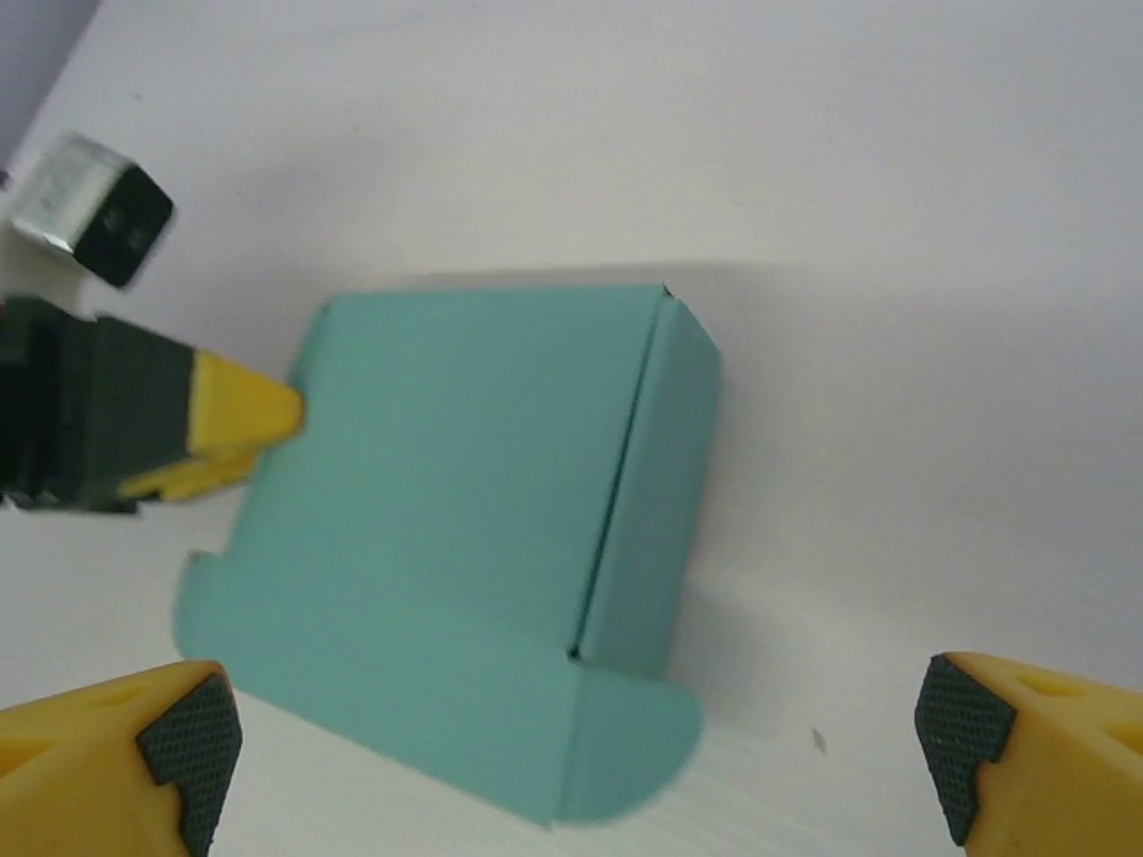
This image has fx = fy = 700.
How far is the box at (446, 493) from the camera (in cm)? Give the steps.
Physical size ≈ 14.2 cm
Edges: (432, 775), (457, 292)
Apparent size = √((457 - 432)² + (775 - 292)²) = 484 px
Distance = focal length × physical size / apparent size = 700 × 14.2 / 484 = 20.5 cm
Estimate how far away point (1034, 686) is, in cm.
8.0
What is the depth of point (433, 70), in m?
0.36
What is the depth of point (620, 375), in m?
0.19
